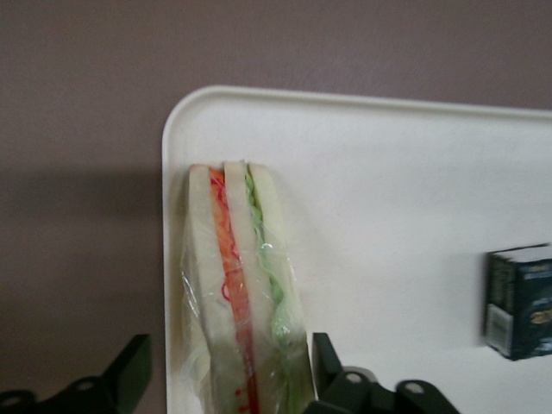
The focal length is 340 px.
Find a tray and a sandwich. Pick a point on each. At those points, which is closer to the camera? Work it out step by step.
Tray: pixel (397, 191), depth ≈ 22.3 cm
Sandwich: pixel (246, 294), depth ≈ 14.9 cm
Comparison: 14.9 < 22.3
Closer to the camera: sandwich
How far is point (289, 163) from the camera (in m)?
0.211
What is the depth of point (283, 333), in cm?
14.3
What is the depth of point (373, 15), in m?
0.202
